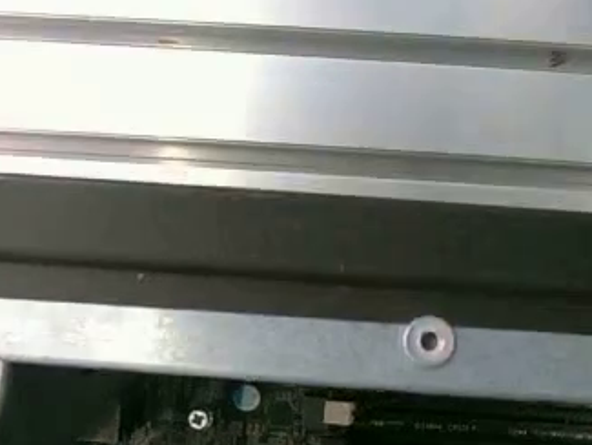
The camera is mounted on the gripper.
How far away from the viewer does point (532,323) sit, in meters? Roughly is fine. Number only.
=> 0.07
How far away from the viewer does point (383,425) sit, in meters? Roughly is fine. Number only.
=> 0.21
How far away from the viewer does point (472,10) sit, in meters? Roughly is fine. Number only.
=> 0.25
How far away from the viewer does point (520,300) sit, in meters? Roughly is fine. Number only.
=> 0.07
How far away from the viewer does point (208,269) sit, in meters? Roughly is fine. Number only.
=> 0.07
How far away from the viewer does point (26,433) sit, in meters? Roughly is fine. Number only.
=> 0.13
